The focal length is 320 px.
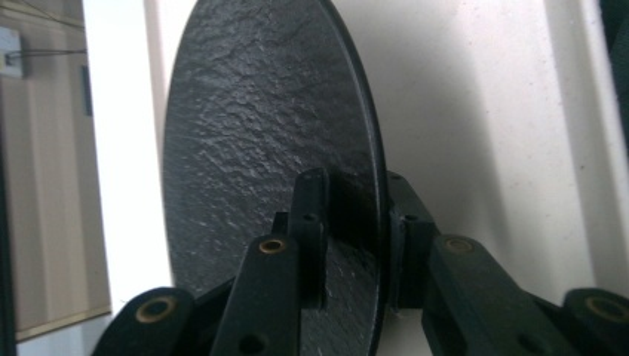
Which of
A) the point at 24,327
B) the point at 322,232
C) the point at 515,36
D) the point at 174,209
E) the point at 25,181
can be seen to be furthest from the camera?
the point at 25,181

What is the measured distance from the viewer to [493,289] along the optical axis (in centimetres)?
5.7

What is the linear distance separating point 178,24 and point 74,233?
1.36 meters

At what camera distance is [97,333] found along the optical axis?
4.016 ft

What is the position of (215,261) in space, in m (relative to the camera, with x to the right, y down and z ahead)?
(-0.058, 0.049, 0.189)

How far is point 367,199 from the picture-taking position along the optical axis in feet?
0.28

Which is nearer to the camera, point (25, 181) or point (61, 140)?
point (25, 181)

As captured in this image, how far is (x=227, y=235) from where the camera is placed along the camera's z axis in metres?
0.18

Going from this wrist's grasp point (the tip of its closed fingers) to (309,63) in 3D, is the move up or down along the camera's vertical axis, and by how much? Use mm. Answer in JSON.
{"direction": "up", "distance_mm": 46}

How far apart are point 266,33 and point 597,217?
12.8cm

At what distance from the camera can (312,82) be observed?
0.354 feet

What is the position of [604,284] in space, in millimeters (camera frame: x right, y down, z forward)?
(78, 28, 86)

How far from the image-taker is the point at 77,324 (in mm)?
1195

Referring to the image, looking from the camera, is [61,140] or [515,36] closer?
[515,36]

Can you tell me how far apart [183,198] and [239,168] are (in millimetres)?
73

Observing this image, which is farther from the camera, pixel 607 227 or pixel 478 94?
pixel 478 94

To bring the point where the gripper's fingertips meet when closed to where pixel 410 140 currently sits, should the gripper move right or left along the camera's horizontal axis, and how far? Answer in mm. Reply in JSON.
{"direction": "right", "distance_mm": 26}

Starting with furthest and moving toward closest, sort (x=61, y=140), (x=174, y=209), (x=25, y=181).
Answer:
1. (x=61, y=140)
2. (x=25, y=181)
3. (x=174, y=209)

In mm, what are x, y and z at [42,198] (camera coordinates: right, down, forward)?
(-1041, 75, 1218)

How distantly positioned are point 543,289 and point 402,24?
0.10 m

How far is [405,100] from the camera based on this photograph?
4.79 inches

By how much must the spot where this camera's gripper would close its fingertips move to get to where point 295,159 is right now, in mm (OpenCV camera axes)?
(-17, -15, 10)

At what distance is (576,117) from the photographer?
8.7 centimetres

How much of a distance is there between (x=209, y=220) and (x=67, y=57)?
1.60 m

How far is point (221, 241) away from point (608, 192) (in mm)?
168

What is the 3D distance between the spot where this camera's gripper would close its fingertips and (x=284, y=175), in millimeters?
31

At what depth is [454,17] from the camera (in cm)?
10.8
